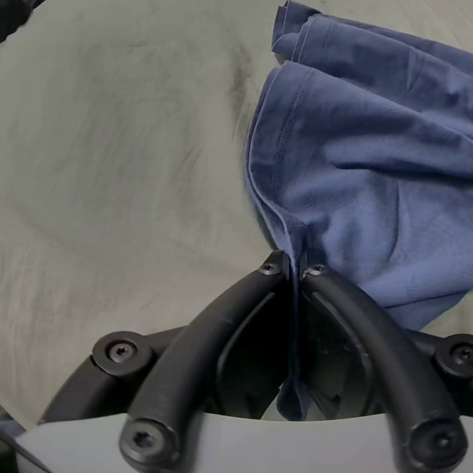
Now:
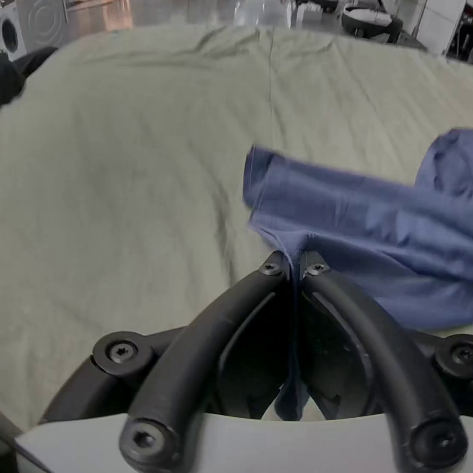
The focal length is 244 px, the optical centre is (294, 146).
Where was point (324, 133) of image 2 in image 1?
[373, 11]
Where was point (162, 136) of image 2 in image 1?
[174, 11]
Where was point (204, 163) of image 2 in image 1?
[224, 27]
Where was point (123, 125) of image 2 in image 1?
[130, 10]
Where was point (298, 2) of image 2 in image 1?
out of view
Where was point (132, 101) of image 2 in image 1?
out of view
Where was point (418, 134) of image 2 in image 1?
out of view
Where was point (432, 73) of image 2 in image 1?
out of view
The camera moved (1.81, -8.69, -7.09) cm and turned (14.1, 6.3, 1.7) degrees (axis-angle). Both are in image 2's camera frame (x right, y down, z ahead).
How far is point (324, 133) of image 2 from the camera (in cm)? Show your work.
In image 1: (373, 11)
Lens distortion: too large to triangulate
Depth by eye ~ 40.2 cm
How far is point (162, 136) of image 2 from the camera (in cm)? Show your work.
In image 1: (174, 11)
Lens distortion: too large to triangulate
Depth by eye ~ 34.4 cm
